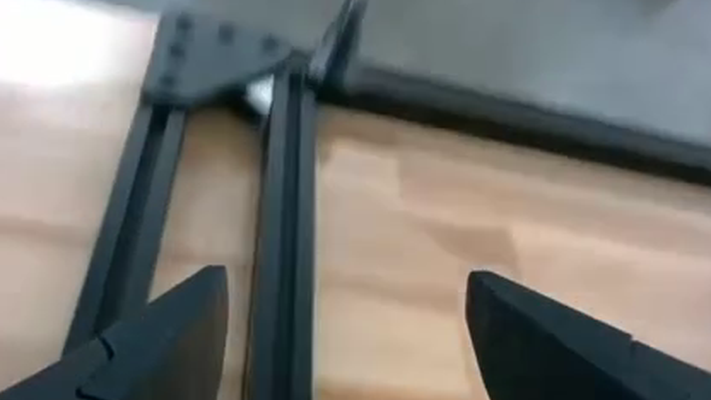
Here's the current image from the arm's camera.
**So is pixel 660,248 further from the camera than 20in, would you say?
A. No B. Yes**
A.

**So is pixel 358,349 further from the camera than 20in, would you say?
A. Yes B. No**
B.

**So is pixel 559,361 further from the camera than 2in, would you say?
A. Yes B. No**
A.

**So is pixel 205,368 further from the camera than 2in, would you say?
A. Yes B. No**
A.

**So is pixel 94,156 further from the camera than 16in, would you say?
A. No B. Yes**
A.

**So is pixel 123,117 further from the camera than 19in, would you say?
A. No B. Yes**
A.

